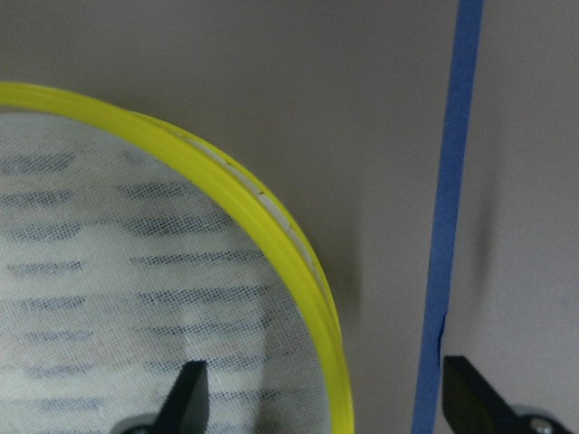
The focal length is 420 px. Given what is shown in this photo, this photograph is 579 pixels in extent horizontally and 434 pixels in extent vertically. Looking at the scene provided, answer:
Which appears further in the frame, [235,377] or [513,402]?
[513,402]

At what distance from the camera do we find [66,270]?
0.162m

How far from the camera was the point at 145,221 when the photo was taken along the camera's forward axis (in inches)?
6.24

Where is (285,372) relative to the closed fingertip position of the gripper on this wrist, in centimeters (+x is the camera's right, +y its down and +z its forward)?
(-1.4, 0.1, 0.1)

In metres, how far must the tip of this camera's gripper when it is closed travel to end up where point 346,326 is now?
0.030

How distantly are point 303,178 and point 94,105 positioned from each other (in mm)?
86

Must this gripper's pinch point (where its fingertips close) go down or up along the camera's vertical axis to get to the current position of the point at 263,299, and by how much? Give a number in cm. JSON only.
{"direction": "up", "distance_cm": 2.8}

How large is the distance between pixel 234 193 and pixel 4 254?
10.5 cm

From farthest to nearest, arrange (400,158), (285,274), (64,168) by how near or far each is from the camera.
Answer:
(400,158) > (64,168) > (285,274)

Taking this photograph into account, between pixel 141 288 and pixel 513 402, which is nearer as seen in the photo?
pixel 141 288

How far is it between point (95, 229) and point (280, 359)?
0.086m

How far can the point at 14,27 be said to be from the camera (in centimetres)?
18.2

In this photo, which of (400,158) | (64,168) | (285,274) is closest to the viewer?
(285,274)

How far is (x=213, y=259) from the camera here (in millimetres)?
159

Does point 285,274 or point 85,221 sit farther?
point 85,221

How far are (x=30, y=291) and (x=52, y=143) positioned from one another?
6.0 cm

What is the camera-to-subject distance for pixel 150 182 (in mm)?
155

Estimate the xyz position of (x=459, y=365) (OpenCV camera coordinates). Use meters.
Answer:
(0.054, 0.050, 0.138)

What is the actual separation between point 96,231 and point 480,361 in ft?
0.556

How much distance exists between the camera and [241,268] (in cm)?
15.9

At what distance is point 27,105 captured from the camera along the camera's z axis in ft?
0.430

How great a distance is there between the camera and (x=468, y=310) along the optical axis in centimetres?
18.1

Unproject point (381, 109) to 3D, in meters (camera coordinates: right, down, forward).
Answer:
(0.036, -0.044, 0.176)

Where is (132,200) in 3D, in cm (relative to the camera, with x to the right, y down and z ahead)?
(-6.1, -0.5, 15.7)

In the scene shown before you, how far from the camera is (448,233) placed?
17.9 cm

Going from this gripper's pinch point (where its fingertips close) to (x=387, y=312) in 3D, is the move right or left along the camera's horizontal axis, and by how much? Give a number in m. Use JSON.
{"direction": "right", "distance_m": 0.030}

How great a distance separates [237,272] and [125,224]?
0.046 metres
